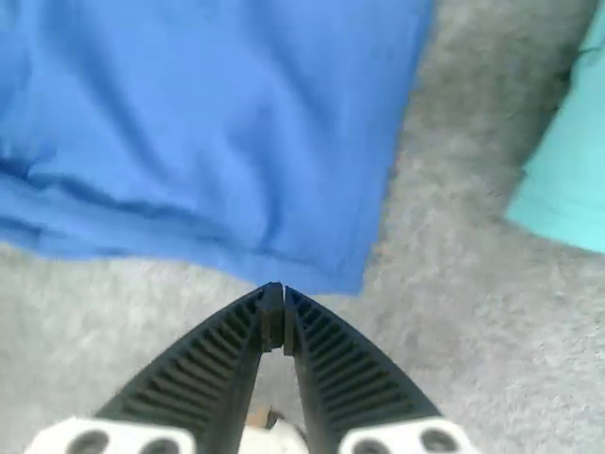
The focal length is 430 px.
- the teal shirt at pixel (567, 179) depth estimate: 163 mm
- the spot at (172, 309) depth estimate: 228 mm
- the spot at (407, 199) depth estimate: 208 mm
